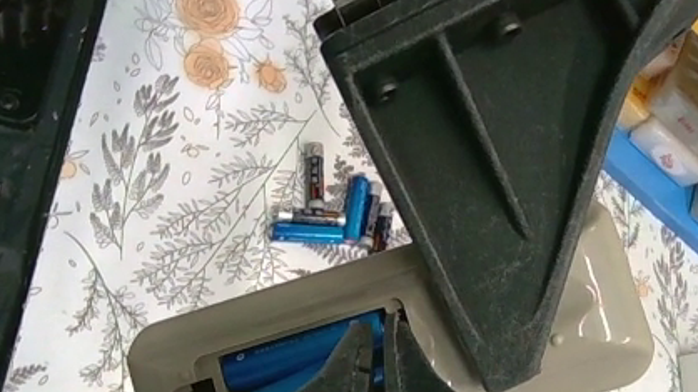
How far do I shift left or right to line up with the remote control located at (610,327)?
5.4cm to the right
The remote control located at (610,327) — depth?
About 15.3cm
